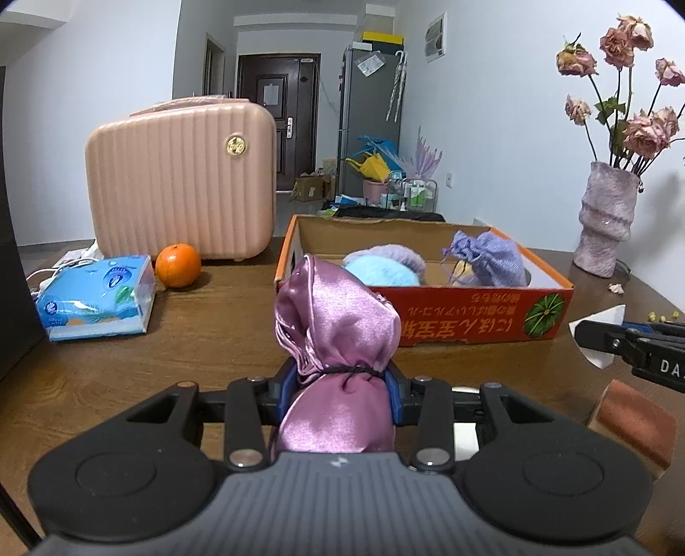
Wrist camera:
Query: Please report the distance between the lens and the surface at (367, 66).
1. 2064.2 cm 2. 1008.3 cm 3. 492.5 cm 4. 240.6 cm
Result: 4
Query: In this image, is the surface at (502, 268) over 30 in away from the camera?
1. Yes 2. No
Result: 2
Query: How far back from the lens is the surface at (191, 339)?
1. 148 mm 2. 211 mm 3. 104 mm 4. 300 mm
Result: 4
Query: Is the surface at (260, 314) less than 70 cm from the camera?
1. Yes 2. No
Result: 1
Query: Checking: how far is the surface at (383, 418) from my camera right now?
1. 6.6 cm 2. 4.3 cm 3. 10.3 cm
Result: 3
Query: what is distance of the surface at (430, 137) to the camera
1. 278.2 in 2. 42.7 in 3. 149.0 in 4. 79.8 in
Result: 4
